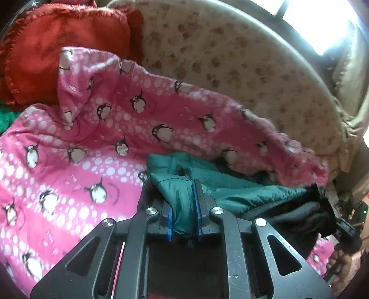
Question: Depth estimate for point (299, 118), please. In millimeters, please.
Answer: It's roughly 370 mm from the lens.

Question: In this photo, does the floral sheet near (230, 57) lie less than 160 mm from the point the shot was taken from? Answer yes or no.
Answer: no

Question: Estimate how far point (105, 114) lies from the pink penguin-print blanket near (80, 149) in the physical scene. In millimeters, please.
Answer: About 106 mm apart.

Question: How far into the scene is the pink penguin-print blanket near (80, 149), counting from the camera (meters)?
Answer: Approximately 0.272 m.

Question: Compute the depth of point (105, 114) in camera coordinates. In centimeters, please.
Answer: 30.5 cm, roughly.

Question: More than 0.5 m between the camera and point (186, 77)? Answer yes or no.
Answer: no

